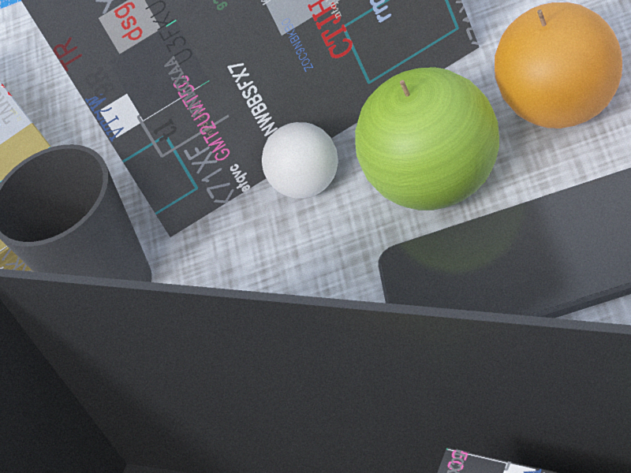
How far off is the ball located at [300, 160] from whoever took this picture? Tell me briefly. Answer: Estimated at 40.4 inches.
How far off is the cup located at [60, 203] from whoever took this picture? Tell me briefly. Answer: Estimated at 41.3 inches.
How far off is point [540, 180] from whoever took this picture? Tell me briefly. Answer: Estimated at 39.7 inches.
